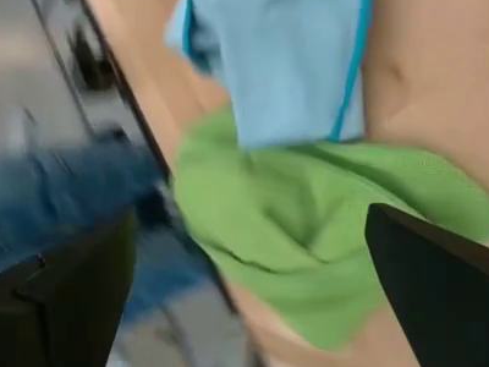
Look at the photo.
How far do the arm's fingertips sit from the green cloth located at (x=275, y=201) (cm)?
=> 19.2cm
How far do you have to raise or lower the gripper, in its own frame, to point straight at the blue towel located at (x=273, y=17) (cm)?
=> up: 4.8cm
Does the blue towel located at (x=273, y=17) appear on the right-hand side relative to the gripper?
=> yes
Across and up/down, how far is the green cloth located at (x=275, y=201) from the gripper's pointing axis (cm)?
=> right: 3.6cm, down: 8.3cm
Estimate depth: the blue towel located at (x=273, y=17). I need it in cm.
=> 25.0cm
